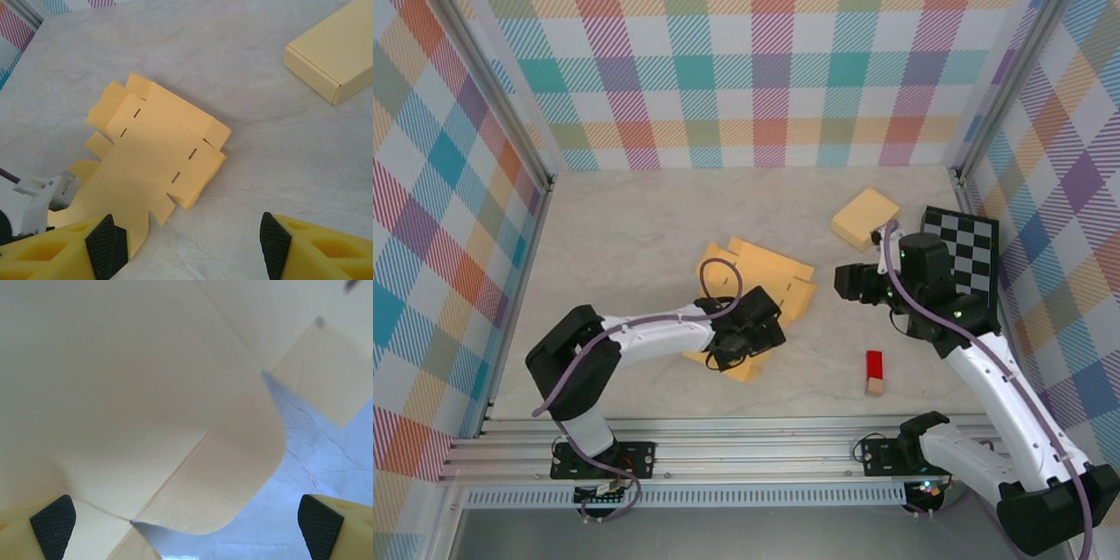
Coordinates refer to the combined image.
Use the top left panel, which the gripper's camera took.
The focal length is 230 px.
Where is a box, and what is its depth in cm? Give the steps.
Position in the image: (335, 55)
Edges: (321, 21), (365, 87)
Size in the image = √((365 − 321)² + (87 − 21)²) = 79 px
Actual size ≈ 11.5 cm
Distance from the camera = focal length × actual size ÷ size in the image = 230 × 11.5 ÷ 79 = 33.5 cm
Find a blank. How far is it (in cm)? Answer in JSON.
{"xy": [157, 151], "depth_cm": 38.8}
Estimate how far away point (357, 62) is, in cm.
29.6
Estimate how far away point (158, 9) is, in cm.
55.6
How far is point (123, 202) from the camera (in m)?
0.378
